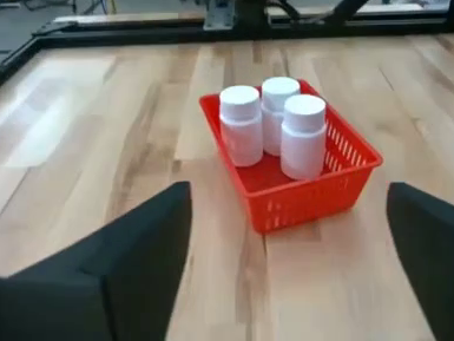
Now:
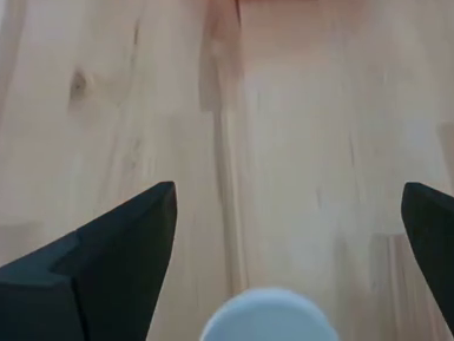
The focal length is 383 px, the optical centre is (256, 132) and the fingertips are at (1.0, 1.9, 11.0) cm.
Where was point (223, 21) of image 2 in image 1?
[254, 254]
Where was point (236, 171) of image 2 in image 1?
out of view
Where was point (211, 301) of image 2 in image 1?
out of view
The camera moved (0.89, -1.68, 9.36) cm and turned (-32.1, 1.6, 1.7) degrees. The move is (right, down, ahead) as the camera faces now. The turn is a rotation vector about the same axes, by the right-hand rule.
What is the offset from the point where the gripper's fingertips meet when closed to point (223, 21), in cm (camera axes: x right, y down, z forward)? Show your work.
Match in image 1: (254, 254)
Lens distortion: small
Corrected for the turn = (254, 254) rotated by (32.1, -1.6, -1.7) degrees = (243, 34)
Shift in x = 243 - 223 = 20 px
Pixels from centre = 243 - 256 = -13 px
Depth = (focal length · move right - pixels from centre · move ahead) / shift = (383 · 0.89 - (-13) · 9.36) / 20 = (340.87 - (-121.68)) / 20 = 462.55 / 20 = 23.1 cm
Right of the camera = (x - centre x) · depth / focal length = (223 - 256) · 23.1 / 383 = -2.0 cm
Down from the camera = (y - centre y) · depth / focal length = (21 - 132) · 23.1 / 383 = -6.7 cm
Offset = (right, down, depth) - fingertips = (-2.0, -6.7, 23.1) - (1.0, 1.9, 11.0) = (-3.0, -8.6, 12.1) cm
Between the fingers? no
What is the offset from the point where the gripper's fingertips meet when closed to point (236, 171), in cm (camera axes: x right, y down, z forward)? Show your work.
Match in image 1: out of view, so can't triangulate
Depth ≈ 18.9 cm
Right of the camera = (x - centre x) · depth / focal length = (236 - 256) · 18.9 / 383 = -1.0 cm
Down from the camera = (y - centre y) · depth / focal length = (171 - 132) · 18.9 / 383 = 1.9 cm
Offset = (right, down, depth) - fingertips = (-1.0, 1.9, 18.9) - (1.0, 1.9, 11.0) = (-2.0, 0.0, 7.9) cm
Between the fingers? no
